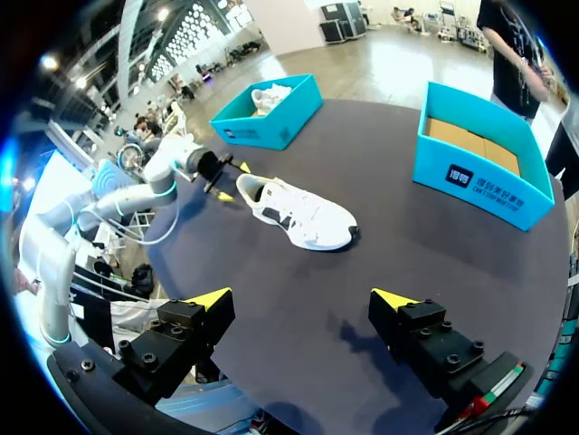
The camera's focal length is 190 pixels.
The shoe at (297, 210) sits 37.7 cm from the camera.
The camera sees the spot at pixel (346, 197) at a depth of 44.1 cm.
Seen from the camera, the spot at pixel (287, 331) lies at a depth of 35.2 cm.
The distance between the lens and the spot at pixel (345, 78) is 221.6 cm.
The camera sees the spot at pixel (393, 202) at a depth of 39.2 cm.
